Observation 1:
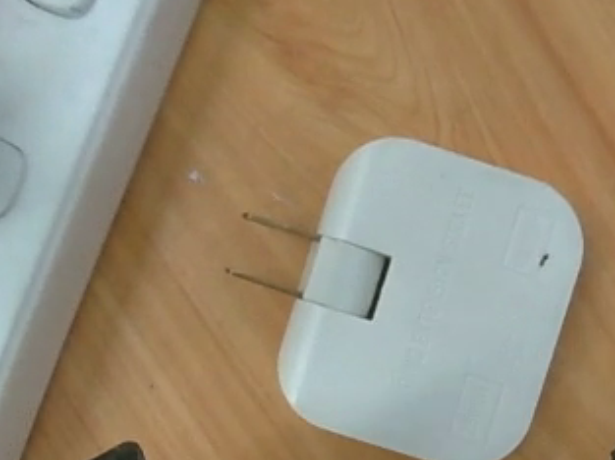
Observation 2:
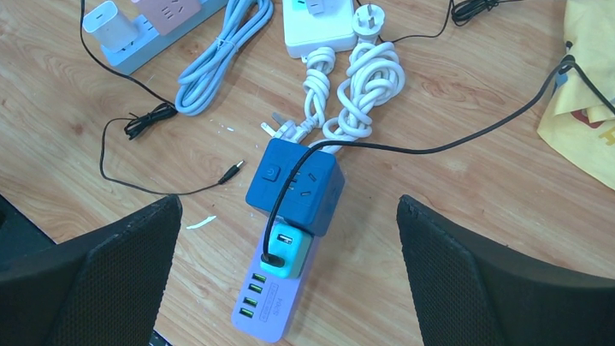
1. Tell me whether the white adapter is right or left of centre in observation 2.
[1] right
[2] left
[2]
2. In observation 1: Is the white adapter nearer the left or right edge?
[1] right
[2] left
[1]
